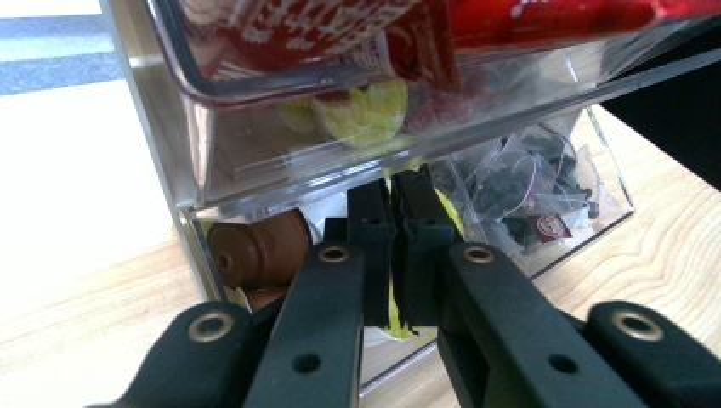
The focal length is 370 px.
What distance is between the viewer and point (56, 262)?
0.758ft

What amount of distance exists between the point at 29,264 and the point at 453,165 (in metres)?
0.27

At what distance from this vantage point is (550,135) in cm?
24.7

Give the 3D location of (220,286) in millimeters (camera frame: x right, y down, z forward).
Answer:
(-48, 28, 125)

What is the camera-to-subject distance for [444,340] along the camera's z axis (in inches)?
2.99

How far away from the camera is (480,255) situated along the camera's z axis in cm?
8.1

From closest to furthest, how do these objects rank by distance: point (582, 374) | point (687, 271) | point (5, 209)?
1. point (582, 374)
2. point (5, 209)
3. point (687, 271)

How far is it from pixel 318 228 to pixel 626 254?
0.30 metres

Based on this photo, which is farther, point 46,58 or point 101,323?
point 46,58

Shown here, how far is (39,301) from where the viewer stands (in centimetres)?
21.6

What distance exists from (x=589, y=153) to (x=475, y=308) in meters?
0.24

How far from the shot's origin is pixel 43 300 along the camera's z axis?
0.22 m

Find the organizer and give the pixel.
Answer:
[255, 170]

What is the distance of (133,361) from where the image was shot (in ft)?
0.68

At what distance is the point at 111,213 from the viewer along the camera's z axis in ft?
0.85

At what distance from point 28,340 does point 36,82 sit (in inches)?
55.13

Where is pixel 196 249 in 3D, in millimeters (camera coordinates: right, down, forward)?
(-56, 15, 125)

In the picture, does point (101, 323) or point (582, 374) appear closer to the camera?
point (582, 374)
